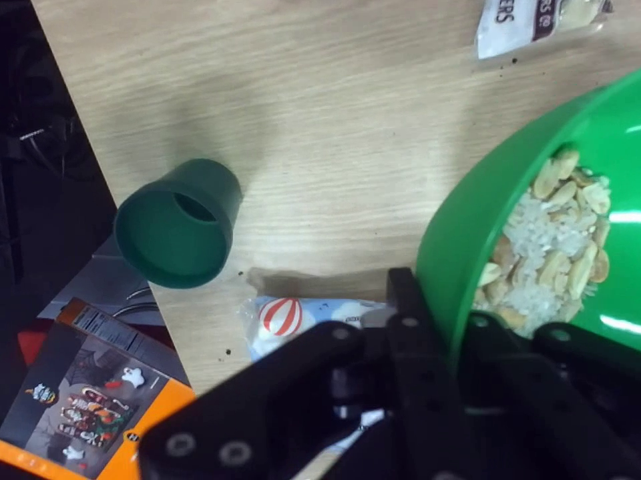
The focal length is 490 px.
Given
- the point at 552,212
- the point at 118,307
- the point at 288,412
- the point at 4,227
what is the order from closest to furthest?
1. the point at 288,412
2. the point at 552,212
3. the point at 4,227
4. the point at 118,307

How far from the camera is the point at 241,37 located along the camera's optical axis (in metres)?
0.33

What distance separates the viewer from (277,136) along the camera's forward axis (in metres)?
0.36

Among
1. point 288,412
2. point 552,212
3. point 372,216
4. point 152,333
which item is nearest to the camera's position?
point 288,412

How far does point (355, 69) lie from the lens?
1.104 ft

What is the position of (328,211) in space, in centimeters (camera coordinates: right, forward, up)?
(0.6, 38.9, 2.3)

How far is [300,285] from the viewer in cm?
42.5

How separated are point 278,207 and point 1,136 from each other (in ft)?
0.72

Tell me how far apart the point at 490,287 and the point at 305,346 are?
95mm

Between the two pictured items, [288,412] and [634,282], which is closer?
[288,412]

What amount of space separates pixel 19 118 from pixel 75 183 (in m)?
0.10

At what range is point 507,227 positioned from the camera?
7.10 inches

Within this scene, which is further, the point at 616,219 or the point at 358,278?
the point at 358,278

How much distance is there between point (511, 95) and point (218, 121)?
0.686 feet

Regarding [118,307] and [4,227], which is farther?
[118,307]

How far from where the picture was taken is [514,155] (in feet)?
0.42

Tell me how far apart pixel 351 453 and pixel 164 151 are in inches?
13.02

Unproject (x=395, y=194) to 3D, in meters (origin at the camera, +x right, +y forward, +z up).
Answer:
(0.058, 0.378, 0.035)

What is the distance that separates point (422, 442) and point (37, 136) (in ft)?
1.51

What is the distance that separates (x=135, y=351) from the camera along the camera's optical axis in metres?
0.68

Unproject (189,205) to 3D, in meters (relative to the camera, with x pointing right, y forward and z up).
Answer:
(-0.104, 0.392, 0.027)

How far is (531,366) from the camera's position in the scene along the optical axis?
0.10m

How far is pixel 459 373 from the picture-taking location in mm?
124
